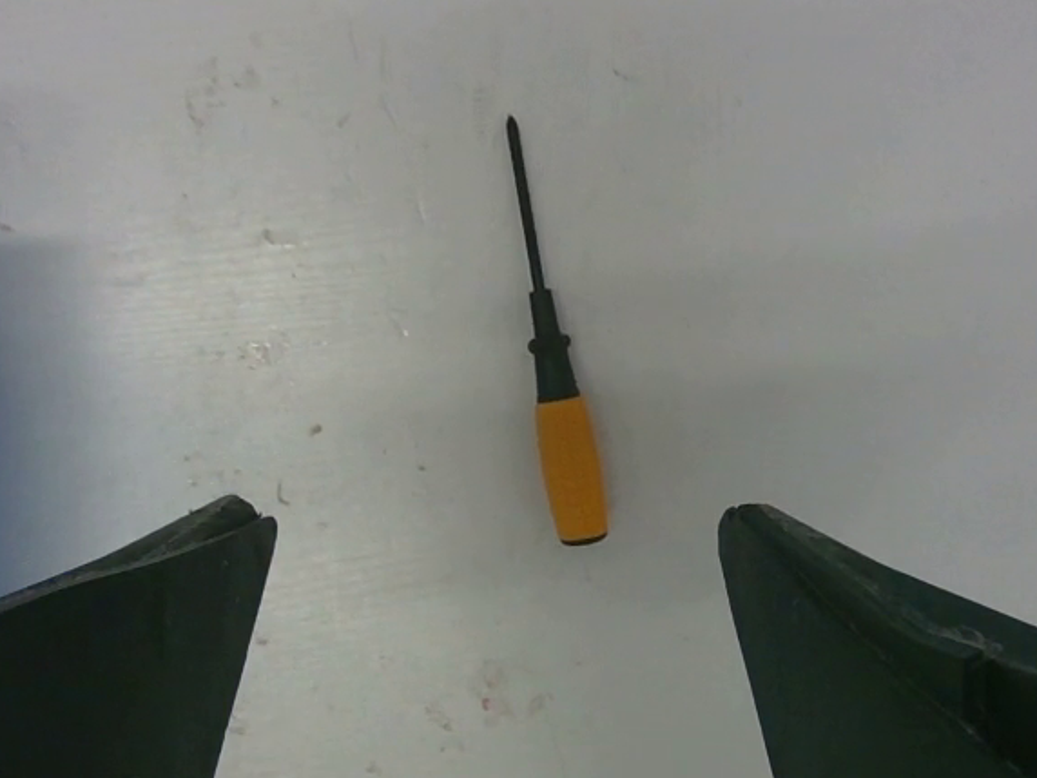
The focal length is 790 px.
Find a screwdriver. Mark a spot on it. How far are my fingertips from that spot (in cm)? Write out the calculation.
Where the fingertips would meet: at (491, 507), depth: about 14.9 cm
Screwdriver: at (568, 448), depth: about 29.1 cm
Forward = object depth - fingertip depth = 29.1 - 14.9 = 14.2 cm
Right of the fingertips: about 2.6 cm
Down from the fingertips: about -0.4 cm
Distance = sqrt(forward^2 + right^2 + down^2) = sqrt(14.2^2 + 2.6^2 + (-0.4)^2) = 14.4 cm
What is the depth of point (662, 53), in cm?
29.5
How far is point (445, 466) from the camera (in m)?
0.307
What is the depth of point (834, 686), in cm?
9.7
